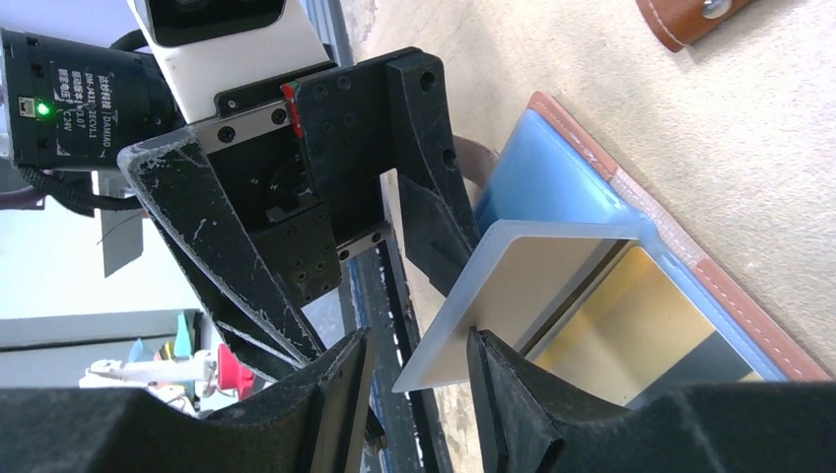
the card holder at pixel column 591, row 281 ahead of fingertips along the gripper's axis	2.3 centimetres
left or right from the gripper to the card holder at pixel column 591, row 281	right
